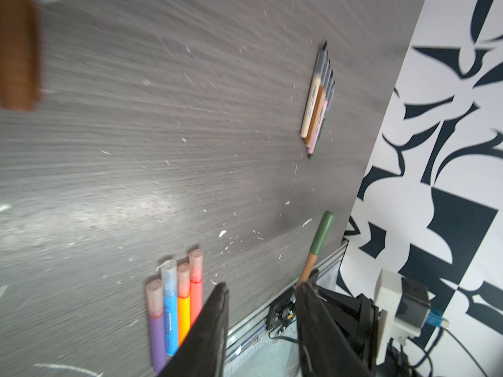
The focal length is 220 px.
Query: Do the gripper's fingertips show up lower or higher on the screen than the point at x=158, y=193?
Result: Lower.
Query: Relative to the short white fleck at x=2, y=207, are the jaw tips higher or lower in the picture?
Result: Lower.
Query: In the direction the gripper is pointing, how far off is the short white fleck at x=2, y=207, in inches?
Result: 1.9
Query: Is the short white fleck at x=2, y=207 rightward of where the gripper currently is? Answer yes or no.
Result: No.
